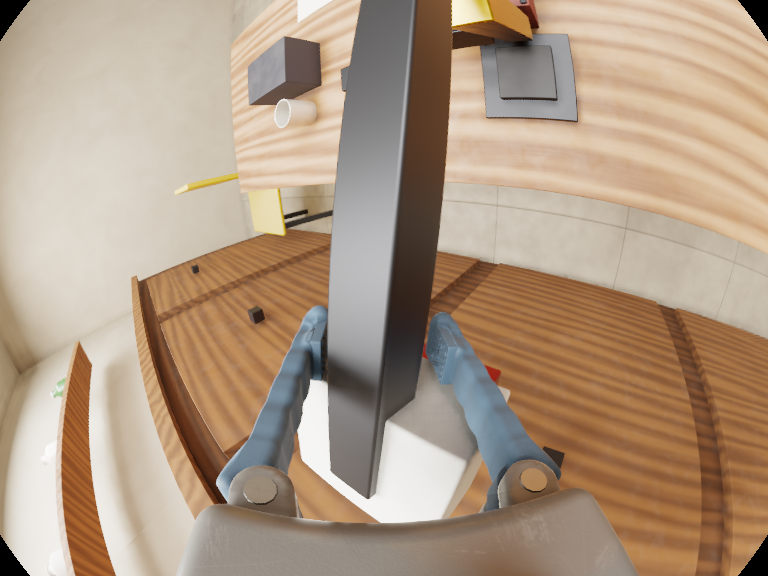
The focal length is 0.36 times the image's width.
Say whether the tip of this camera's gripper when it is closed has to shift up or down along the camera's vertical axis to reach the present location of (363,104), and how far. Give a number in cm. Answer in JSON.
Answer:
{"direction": "up", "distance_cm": 10.1}

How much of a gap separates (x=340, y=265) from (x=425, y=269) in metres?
0.035

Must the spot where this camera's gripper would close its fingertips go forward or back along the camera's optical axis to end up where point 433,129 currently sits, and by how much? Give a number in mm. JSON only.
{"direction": "back", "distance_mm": 79}

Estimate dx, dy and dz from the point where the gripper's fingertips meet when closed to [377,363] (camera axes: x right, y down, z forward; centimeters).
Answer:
(0.0, 0.1, -6.9)

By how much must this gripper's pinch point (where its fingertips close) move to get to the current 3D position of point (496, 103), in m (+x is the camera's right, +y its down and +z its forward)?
(0.180, -0.321, 0.167)

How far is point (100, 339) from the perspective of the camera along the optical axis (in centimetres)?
146.7

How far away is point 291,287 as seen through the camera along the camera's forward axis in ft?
3.514

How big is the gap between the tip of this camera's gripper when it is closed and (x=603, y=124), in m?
0.427

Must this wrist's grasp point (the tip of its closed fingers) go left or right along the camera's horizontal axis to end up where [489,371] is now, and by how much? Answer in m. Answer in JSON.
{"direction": "right", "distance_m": 0.080}

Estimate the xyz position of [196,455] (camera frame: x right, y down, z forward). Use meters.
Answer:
(-0.391, 0.349, 0.404)

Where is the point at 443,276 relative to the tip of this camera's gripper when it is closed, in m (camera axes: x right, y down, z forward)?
(0.239, -0.075, 0.901)

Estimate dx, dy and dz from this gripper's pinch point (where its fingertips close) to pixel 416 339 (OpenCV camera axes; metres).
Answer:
(0.017, -0.006, -0.052)

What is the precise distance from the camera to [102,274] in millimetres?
1621

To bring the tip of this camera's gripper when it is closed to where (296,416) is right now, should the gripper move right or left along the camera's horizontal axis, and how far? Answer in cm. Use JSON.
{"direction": "left", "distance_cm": 3.3}

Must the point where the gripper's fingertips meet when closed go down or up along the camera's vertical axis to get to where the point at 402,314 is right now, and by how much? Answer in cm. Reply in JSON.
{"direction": "up", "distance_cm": 1.9}

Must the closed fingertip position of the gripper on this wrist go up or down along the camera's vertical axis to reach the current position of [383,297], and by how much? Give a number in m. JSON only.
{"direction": "up", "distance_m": 0.026}

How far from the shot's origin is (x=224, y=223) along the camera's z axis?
2.615 meters

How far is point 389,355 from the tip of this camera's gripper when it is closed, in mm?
68

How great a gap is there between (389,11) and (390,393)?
16.8 cm
